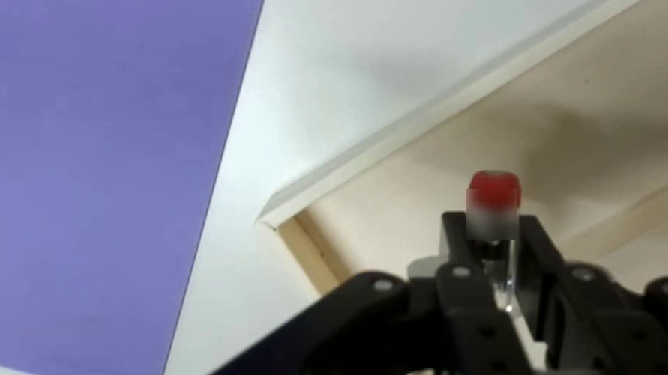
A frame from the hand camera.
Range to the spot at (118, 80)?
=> 229 mm.
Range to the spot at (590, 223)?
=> 232 mm.
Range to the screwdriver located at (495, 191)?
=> 156 mm.
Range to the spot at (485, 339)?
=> 93 mm.
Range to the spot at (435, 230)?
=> 239 mm.
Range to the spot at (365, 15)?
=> 214 mm.
